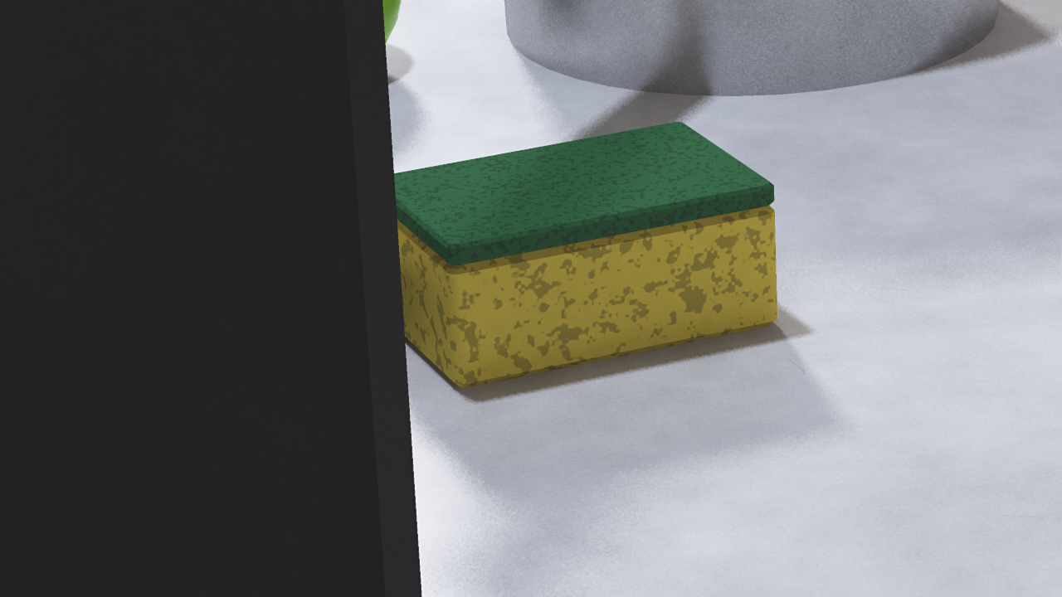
Would you say the sponge located at x=582, y=252 is behind the spot at pixel x=131, y=149, depth-wise, from the camera's view? (Y/N)
=> Y
Would you say the spot at pixel x=793, y=528 is behind the spot at pixel x=840, y=11, depth-wise, from the camera's view? (Y/N)
=> N
Would you say the spot at pixel x=341, y=57 is behind the spot at pixel x=568, y=348, depth-wise, from the camera's view? (Y/N)
=> N
Would you say the spot at pixel x=97, y=463 is behind the spot at pixel x=998, y=235, depth-wise, from the camera's view? (Y/N)
=> N
